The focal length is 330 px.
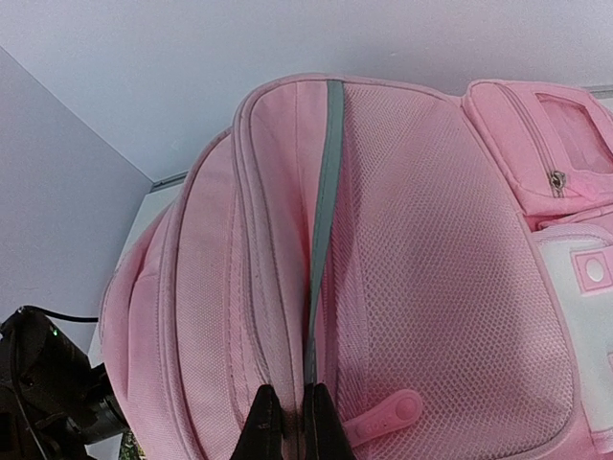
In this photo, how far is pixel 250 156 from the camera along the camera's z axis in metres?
0.129

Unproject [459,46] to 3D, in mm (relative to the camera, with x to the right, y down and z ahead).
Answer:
(207, -239, 348)

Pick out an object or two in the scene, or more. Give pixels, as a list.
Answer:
- grey trim strip [322, 249]

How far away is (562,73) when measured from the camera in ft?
1.064

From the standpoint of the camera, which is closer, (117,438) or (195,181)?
(195,181)

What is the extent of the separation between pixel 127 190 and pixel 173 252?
0.677 metres

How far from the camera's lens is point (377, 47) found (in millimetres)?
381

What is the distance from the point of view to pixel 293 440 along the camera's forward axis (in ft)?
0.249

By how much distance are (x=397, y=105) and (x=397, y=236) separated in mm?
93

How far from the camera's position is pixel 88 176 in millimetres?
605

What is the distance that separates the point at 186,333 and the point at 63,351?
0.429 ft

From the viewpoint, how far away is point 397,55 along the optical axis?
1.262 ft

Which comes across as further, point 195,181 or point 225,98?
point 225,98

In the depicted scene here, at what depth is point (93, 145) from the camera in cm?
61.9

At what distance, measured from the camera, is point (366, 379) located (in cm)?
12.9

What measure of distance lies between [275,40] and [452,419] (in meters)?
0.452

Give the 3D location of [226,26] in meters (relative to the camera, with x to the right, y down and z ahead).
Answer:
(-0.100, -0.278, 0.384)

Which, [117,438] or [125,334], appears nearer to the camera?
[125,334]
